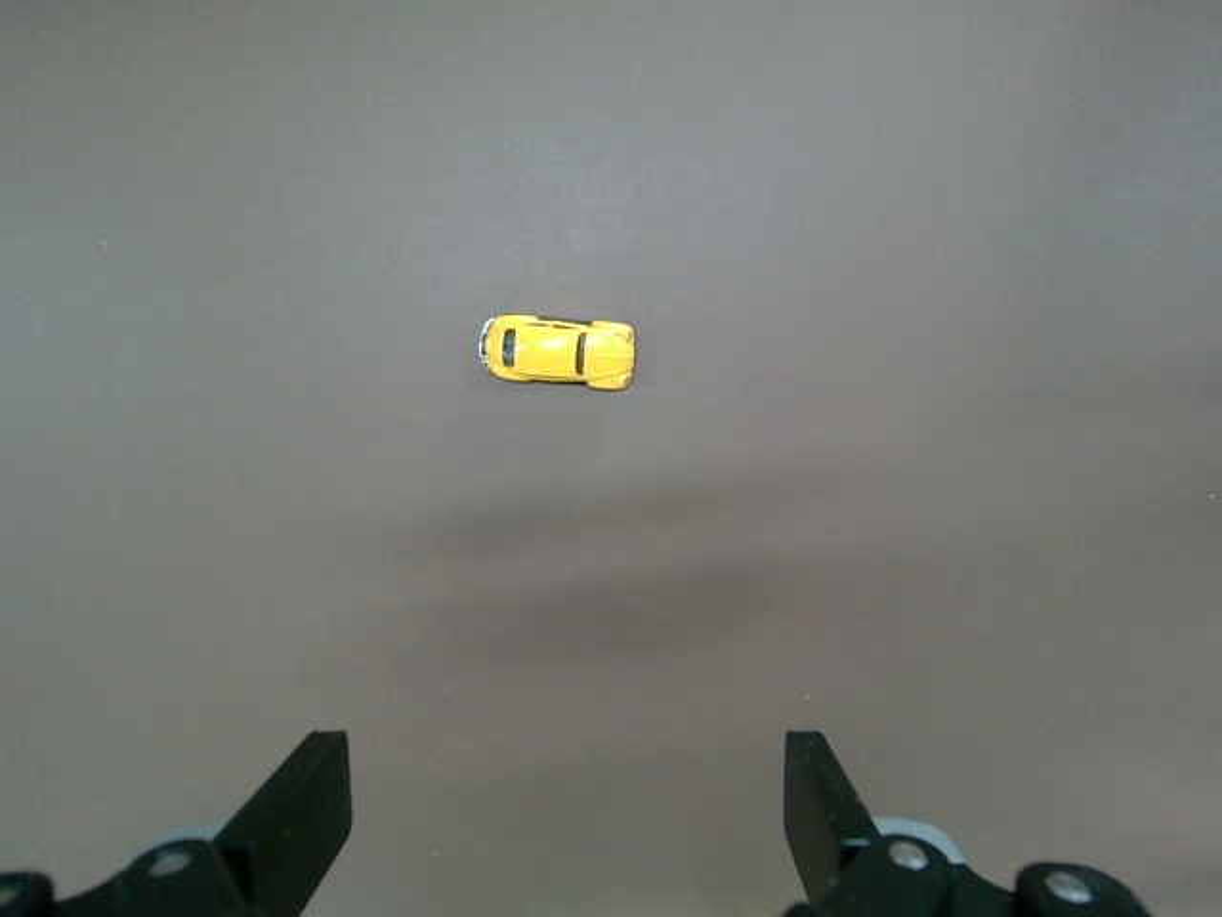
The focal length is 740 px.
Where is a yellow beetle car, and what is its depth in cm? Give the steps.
Position in the image: (524, 348)
Endpoints: (480, 346), (634, 358)
Apparent size = √((634 − 480)² + (358 − 346)²) = 154 px
Real size ≈ 10.9 cm
Depth = focal length × real size / apparent size = 740 × 10.9 / 154 = 52.4 cm
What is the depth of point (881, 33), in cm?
49.8
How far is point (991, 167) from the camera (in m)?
0.516
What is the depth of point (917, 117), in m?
0.509
